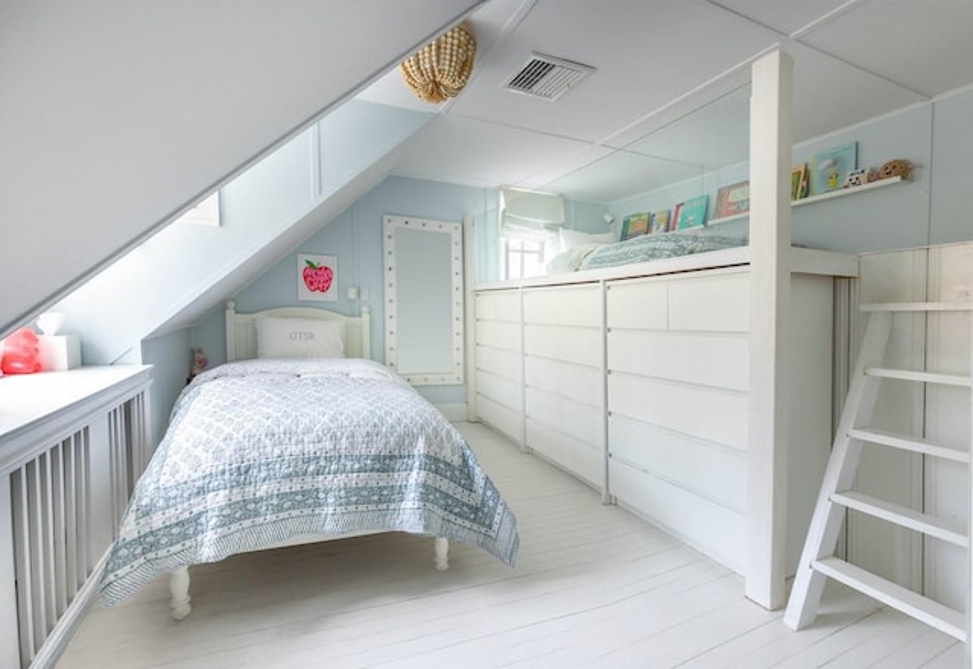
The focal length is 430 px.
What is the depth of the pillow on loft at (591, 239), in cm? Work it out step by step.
Endpoints: (559, 236), (616, 240)
Physical span ~ 38.1 cm
Apparent span = sqrt((616 - 559)**2 + (240 - 236)**2) = 57 px
Distance from the camera = focal length * physical span / apparent span = 430 * 38.1 / 57 = 287.4 cm
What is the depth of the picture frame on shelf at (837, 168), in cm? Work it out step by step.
Endpoints: (857, 141), (811, 194)
Physical span ~ 43.1 cm
Apparent span = sqrt((857 - 811)**2 + (194 - 141)**2) = 70 px
Distance from the camera = focal length * physical span / apparent span = 430 * 43.1 / 70 = 264.8 cm
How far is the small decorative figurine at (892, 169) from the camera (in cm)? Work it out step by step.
Endpoints: (877, 168), (914, 169)
Physical span ~ 19.9 cm
Apparent span = sqrt((914 - 877)**2 + (169 - 168)**2) = 37 px
Distance from the camera = focal length * physical span / apparent span = 430 * 19.9 / 37 = 231.3 cm
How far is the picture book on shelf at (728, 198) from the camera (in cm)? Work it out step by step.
Endpoints: (747, 181), (713, 218)
Physical span ~ 20.9 cm
Apparent span = sqrt((747 - 713)**2 + (218 - 181)**2) = 50 px
Distance from the camera = focal length * physical span / apparent span = 430 * 20.9 / 50 = 179.7 cm
